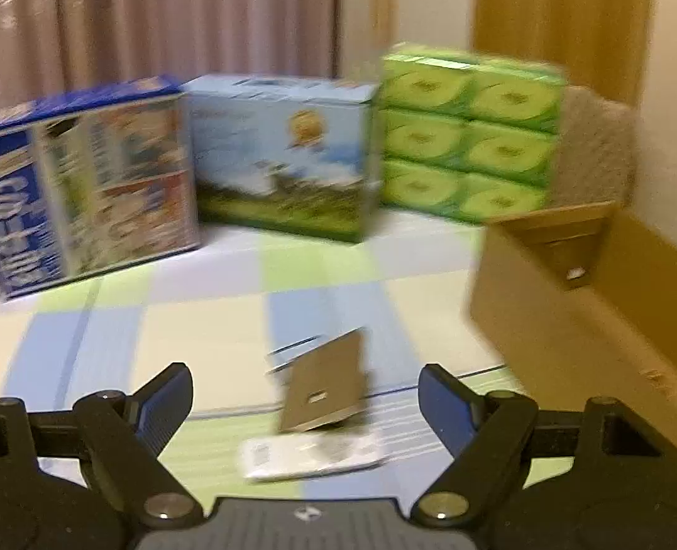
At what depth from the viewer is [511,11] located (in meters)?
0.70

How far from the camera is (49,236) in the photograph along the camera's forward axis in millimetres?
482

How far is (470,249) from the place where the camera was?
0.65 m

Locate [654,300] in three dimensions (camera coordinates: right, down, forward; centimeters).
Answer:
(37.8, 3.3, 46.9)

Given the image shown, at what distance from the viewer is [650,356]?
1.532 ft

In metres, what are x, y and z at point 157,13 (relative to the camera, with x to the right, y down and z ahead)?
(-0.557, -0.818, 1.224)

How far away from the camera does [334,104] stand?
21.12 inches

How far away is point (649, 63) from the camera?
32.32 inches

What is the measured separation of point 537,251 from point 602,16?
63.7 cm

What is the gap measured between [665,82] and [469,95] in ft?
2.00

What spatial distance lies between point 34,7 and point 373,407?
149.4 cm

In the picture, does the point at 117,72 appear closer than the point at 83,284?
No

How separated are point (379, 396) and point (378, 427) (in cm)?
3.7

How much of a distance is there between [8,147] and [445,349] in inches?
20.52

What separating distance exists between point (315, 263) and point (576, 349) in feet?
1.15

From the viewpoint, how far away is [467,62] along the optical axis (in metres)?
0.58

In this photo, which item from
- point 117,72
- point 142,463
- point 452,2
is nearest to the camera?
point 142,463

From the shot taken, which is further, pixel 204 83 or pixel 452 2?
pixel 452 2

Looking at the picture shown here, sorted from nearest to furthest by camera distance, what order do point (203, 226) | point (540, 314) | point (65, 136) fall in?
point (540, 314)
point (65, 136)
point (203, 226)

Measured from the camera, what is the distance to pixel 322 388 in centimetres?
38.7

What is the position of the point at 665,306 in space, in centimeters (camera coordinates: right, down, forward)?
(38.4, 4.0, 45.1)

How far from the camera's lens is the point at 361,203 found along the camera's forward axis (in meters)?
0.61

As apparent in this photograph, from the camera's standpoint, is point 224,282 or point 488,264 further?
point 224,282
